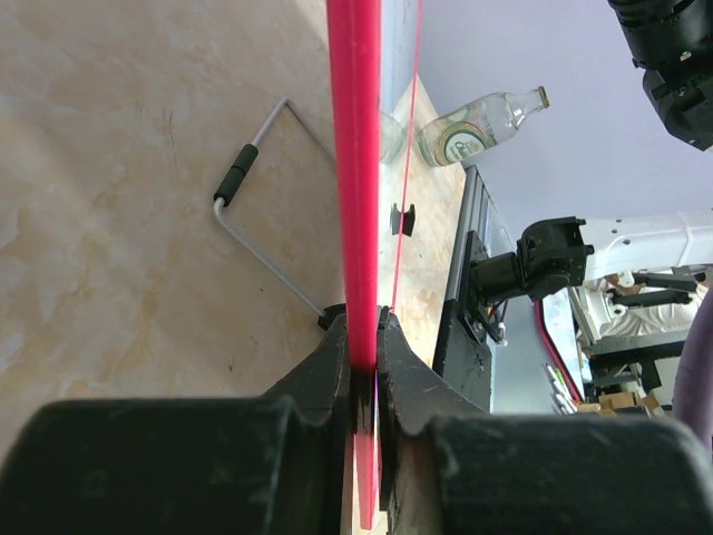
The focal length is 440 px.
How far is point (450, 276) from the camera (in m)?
0.572
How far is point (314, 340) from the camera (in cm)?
30.6
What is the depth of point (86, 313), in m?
0.186
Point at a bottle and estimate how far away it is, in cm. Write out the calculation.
Pixel: (491, 119)
Edges: (421, 151), (546, 96)
Size in pixels = sqrt((546 - 421)**2 + (151 - 96)**2) = 137 px
True size ~ 17.3 cm
Depth = focal length * true size / size in pixels = 440 * 17.3 / 137 = 55.6 cm
